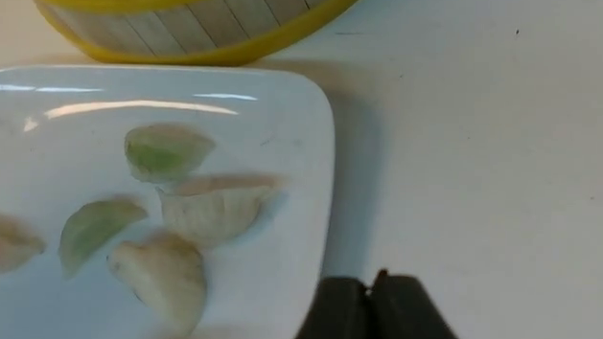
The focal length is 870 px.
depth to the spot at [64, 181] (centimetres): 46
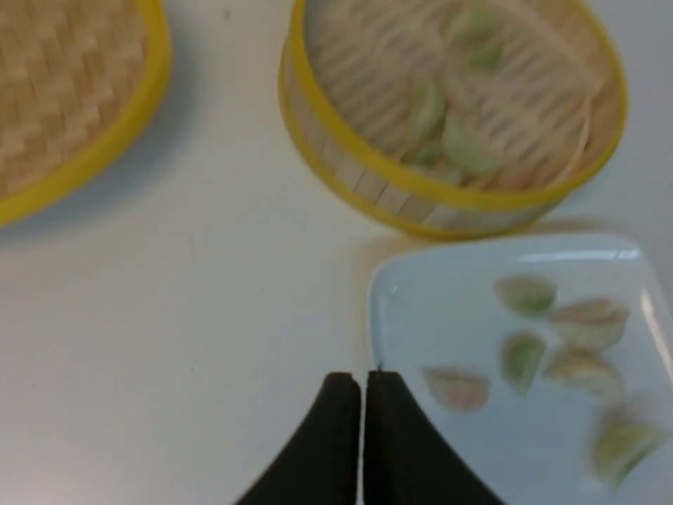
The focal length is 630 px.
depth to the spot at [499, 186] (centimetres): 45
